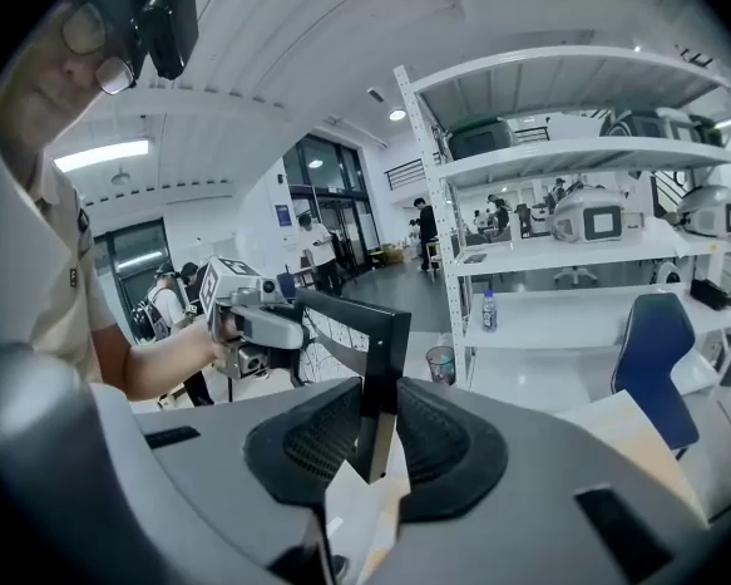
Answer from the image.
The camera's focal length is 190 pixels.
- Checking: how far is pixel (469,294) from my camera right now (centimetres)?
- about 122.7 cm
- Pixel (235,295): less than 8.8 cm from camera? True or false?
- false
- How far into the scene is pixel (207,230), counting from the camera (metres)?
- about 2.370 m
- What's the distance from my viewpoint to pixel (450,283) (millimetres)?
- about 756 mm
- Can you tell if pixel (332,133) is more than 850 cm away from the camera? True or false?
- false
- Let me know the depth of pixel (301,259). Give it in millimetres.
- about 3582 mm
